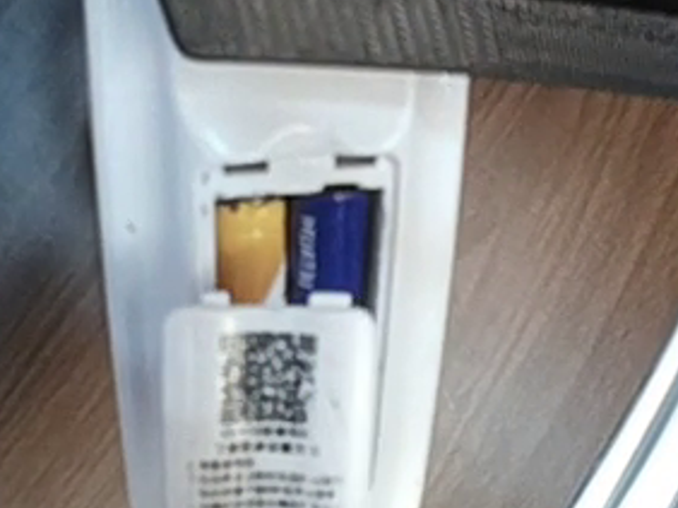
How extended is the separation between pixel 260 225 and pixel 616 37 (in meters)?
0.046

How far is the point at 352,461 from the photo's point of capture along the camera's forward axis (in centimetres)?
8.9

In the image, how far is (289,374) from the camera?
8.6 cm

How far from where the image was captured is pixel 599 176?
0.274 m

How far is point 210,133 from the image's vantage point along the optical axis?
0.295 feet

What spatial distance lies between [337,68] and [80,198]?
154 mm

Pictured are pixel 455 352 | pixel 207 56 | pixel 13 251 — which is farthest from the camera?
pixel 455 352

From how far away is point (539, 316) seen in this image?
266 millimetres

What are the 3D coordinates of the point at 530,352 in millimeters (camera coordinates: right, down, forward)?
(64, 33, 265)

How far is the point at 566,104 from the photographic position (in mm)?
270

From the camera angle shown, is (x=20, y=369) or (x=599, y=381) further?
(x=599, y=381)

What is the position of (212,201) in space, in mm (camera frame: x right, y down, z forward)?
(-15, -6, 93)

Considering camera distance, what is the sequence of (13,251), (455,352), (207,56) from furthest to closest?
(455,352)
(13,251)
(207,56)

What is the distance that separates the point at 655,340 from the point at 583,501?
0.063m

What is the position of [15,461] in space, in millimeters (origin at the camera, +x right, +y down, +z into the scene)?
(-91, 61, 214)

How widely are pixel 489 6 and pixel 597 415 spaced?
0.731 feet

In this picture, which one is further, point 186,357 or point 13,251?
point 13,251

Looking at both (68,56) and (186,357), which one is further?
(68,56)

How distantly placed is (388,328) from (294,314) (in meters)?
0.023

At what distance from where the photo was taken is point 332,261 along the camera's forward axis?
0.098 meters

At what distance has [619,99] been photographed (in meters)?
0.277

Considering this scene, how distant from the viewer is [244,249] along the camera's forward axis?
95 millimetres

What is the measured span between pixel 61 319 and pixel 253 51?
15.8 cm
